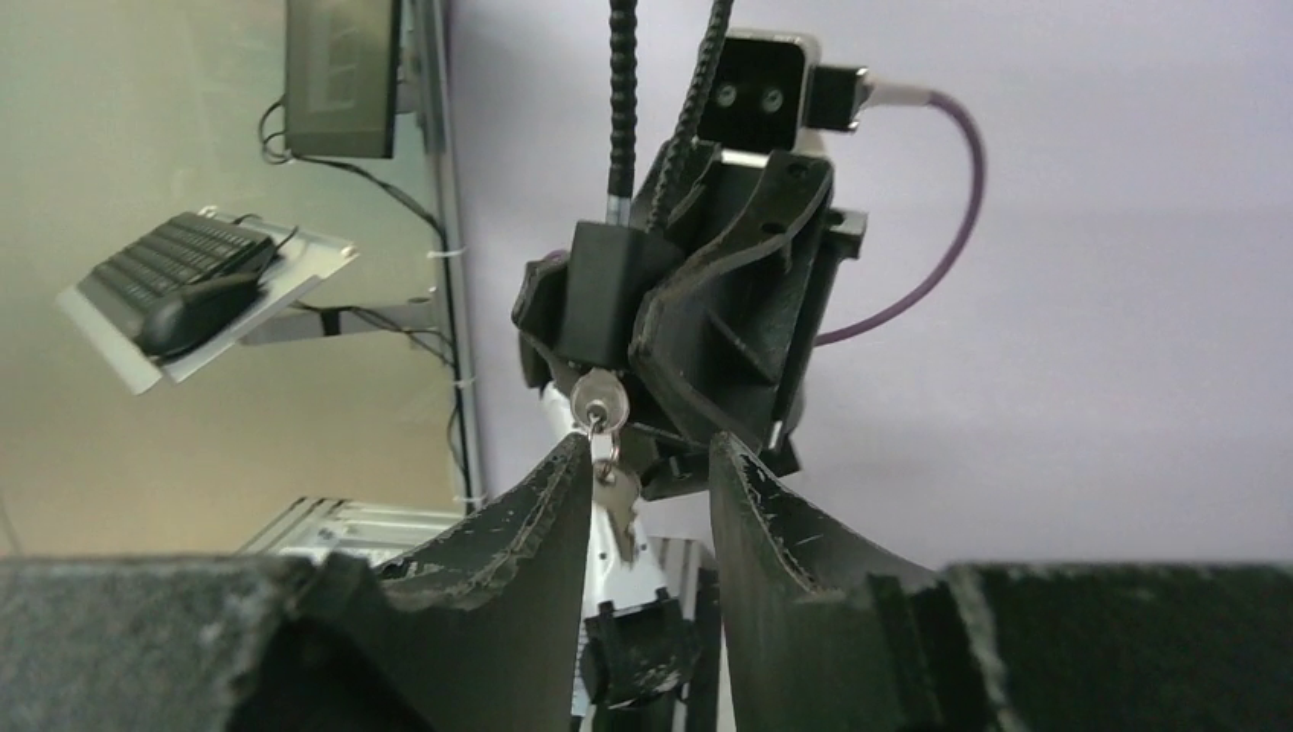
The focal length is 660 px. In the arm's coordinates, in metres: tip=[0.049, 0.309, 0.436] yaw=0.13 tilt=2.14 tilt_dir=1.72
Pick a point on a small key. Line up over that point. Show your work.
Small key: pixel (599, 397)
Spot straight below the gripper: (648, 445)
Offset right in the picture ≈ -0.012 m
Offset up in the picture ≈ 0.005 m
Picture right, in the arm's axes = (cos(yaw), sin(yaw)) = (cos(0.13), sin(0.13)) = (0.992, 0.130)
Picture up, in the arm's axes = (-sin(yaw), cos(yaw)) = (-0.130, 0.992)
Move = offset right × picture right + offset up × picture up = -0.012 × (0.992, 0.130) + 0.005 × (-0.130, 0.992) = (-0.013, 0.003) m
New position = tip + move = (0.049, 0.309) + (-0.013, 0.003) = (0.036, 0.312) m
Distance to move = √((-0.013)² + 0.003²) = 0.013 m
Lined up before the move (within 0.02 m)? 0.013 < 0.02, so yes
